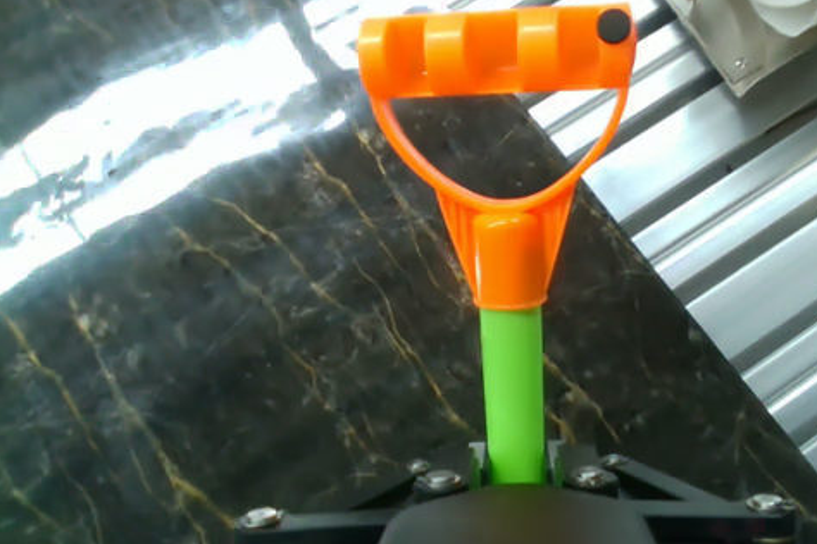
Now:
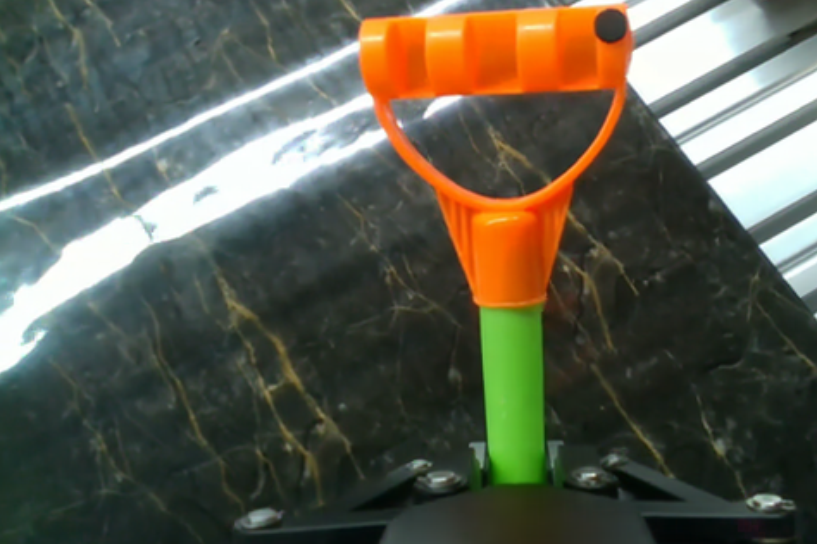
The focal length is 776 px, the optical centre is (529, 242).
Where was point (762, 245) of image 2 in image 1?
[747, 375]
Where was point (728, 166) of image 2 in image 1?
[707, 287]
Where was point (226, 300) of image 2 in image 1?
[173, 476]
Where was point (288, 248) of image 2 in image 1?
[237, 412]
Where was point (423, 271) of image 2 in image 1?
[387, 428]
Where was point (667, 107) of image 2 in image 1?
[640, 222]
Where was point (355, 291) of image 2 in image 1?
[315, 456]
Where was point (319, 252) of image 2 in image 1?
[272, 413]
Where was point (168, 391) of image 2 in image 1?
out of view
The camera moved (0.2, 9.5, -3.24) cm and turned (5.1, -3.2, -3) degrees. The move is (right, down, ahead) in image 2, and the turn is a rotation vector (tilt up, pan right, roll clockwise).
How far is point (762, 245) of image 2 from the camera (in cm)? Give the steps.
Match in image 1: (747, 375)
Lens distortion: small
Without the rotation = (747, 375) rotated by (-5.1, 3.2, 3) degrees = (790, 463)
Disparity in y = 463 - 245 = 218 px
Pixels from centre = 463 - 242 = 221 px
Depth = (focal length * move down - pixels from centre * move ahead) / disparity = (776 * 9.5 - 221 * (-3.24)) / 218 = (7372 - (-716.04)) / 218 = 8088.04 / 218 = 37.1 cm
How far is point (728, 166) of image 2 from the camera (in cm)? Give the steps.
Match in image 1: (707, 287)
Lens distortion: small
Without the rotation = (707, 287) rotated by (-5.1, 3.2, 3) degrees = (751, 369)
Disparity in y = 369 - 166 = 203 px
Pixels from centre = 369 - 242 = 127 px
Depth = (focal length * move down - pixels from centre * move ahead) / disparity = (776 * 9.5 - 127 * (-3.24)) / 203 = (7372 - (-411.48)) / 203 = 7783.48 / 203 = 38.3 cm
